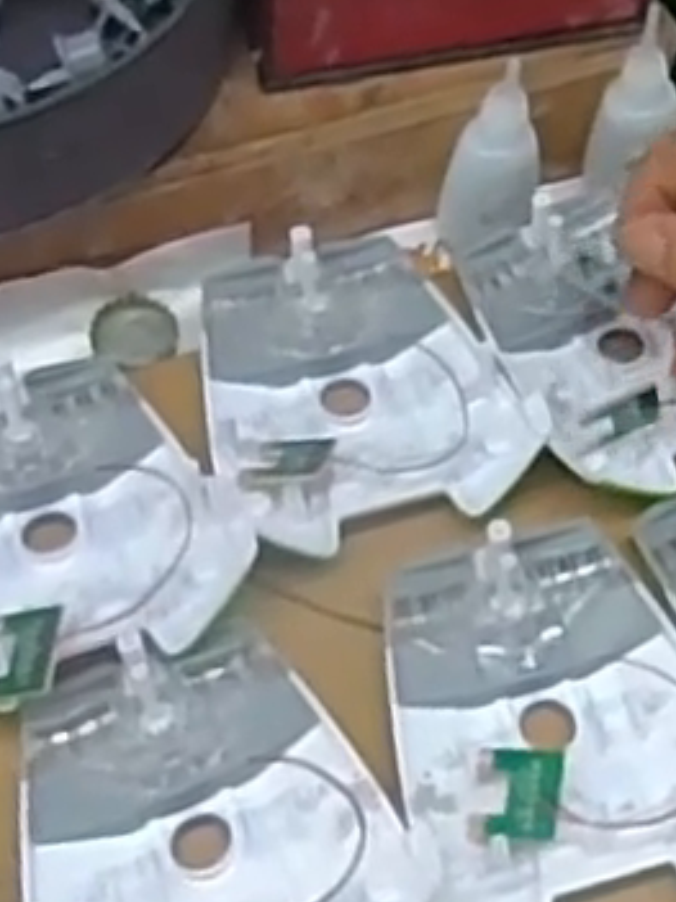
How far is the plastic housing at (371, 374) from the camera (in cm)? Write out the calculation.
Edges: (205, 424), (543, 424)
Real span: about 10.6 cm
Span in the image = 543 - 205 = 338 px
Focal length: about 1600 px
Distance from the camera = focal length * real span / span in the image = 1600 * 10.6 / 338 = 50.2 cm
